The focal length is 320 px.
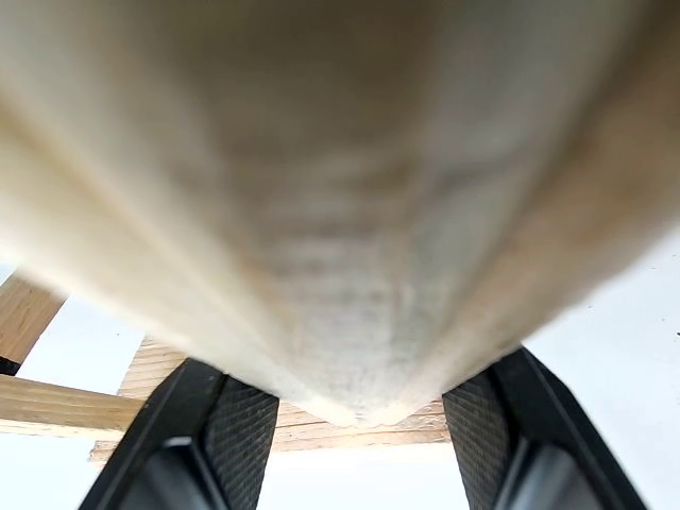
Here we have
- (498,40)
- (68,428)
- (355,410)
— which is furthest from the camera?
(68,428)

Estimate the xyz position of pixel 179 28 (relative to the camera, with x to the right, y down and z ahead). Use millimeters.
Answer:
(-17, -24, 31)

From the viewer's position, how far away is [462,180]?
0.130ft

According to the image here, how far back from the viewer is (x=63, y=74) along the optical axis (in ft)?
0.111

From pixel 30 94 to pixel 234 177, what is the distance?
2.3cm

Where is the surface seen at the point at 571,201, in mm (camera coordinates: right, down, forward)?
(29, -10, 42)

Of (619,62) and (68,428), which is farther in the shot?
(68,428)

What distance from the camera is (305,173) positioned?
39 mm

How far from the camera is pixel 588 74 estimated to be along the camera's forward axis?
0.034 m

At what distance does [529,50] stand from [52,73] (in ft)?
0.163

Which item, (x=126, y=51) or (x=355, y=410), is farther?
(x=355, y=410)

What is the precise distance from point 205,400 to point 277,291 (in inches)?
0.99

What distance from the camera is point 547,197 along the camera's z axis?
0.135 feet

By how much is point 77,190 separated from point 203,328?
0.027 meters

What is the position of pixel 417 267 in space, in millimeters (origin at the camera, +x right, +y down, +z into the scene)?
(10, -1, 47)

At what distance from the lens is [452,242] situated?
1.74 inches

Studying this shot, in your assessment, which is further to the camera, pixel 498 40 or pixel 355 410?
pixel 355 410

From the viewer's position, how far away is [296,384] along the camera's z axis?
0.227 ft

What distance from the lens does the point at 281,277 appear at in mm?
48

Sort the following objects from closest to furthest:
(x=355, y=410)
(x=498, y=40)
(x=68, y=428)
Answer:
(x=498, y=40) → (x=355, y=410) → (x=68, y=428)

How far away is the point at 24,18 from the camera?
30mm
